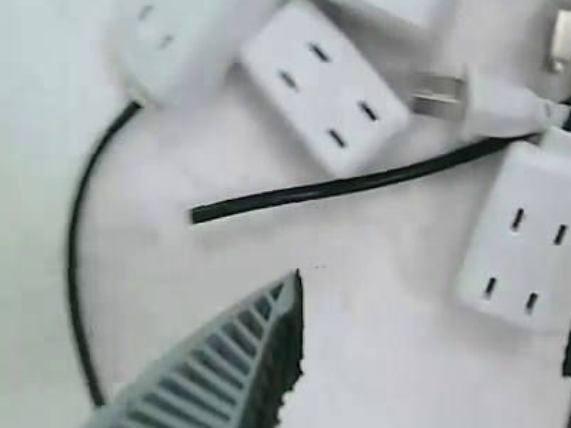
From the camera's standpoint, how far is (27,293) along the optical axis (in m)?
0.23

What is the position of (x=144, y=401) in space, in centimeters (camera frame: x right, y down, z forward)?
(-2.0, 2.6, 9.5)

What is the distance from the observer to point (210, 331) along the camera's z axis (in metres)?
0.11

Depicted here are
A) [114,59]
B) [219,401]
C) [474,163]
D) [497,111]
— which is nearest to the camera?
[219,401]

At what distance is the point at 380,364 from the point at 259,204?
65 mm

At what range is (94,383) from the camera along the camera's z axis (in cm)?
23.0

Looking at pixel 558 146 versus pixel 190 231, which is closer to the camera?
pixel 558 146

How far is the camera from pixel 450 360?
8.02 inches

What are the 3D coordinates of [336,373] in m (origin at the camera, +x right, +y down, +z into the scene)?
(0.017, 0.052, 0.213)

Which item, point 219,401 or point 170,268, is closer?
point 219,401

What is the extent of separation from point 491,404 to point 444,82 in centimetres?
10.2

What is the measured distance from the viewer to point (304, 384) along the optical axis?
21.6 cm

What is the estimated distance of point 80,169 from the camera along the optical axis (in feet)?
0.74

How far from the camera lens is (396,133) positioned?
0.592ft

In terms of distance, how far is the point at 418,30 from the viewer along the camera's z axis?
0.17 meters

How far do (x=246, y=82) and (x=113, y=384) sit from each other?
0.11 meters

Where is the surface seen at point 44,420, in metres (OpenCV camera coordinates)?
(-0.083, 0.071, 0.237)

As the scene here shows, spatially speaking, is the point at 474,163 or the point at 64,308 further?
the point at 64,308

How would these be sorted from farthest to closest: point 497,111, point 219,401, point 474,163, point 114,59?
point 114,59
point 474,163
point 497,111
point 219,401

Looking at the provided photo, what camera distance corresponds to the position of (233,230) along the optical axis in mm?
216

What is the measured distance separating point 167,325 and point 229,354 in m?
0.13

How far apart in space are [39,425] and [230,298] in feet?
0.27

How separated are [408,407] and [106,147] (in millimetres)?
131
